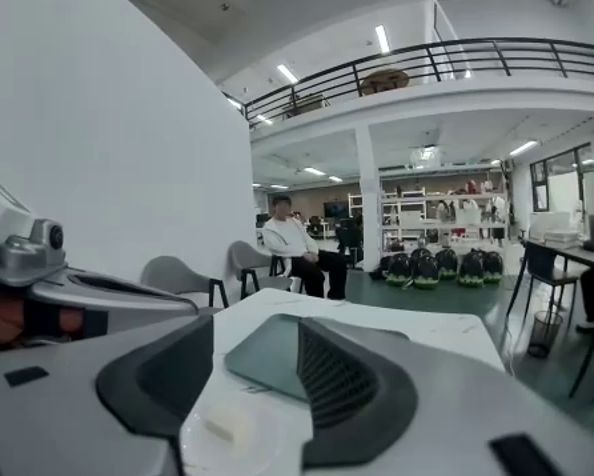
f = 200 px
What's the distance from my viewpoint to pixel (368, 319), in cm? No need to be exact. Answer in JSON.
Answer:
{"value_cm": 53}
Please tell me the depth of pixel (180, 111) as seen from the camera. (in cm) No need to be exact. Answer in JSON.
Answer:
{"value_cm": 114}
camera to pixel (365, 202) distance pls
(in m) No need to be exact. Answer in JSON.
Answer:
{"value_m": 3.12}
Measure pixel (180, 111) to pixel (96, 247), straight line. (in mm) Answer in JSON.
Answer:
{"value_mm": 1106}
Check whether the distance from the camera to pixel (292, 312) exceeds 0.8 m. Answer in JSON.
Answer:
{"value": false}
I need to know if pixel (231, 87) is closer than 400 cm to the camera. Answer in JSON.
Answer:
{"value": false}
